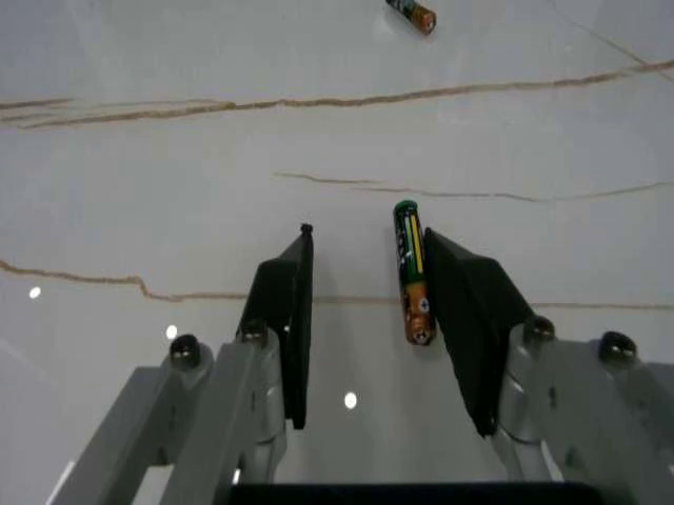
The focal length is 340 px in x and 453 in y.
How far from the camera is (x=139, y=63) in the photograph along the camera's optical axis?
8.86 inches

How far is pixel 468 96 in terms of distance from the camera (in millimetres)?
177

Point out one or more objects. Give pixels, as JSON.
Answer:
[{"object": "small green-and-orange battery", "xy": [412, 270]}]

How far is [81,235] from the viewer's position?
0.523 feet

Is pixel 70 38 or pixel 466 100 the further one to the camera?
pixel 70 38

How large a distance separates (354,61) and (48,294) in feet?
0.576

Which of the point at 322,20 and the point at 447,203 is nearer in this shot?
the point at 447,203

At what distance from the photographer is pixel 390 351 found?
0.405 ft

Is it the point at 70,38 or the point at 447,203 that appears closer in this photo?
the point at 447,203

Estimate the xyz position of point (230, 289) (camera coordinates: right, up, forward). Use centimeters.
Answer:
(-4.2, -1.1, 13.7)

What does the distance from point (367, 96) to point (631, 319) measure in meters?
0.136

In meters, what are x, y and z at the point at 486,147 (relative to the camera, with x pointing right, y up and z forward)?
(0.071, 0.037, 0.159)

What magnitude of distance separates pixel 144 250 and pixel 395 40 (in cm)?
16.5

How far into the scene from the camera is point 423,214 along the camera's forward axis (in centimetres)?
14.5

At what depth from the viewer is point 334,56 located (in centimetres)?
20.6

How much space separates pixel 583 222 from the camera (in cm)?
13.5

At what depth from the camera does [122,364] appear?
0.126m

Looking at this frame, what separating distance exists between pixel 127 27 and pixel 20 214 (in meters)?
0.135
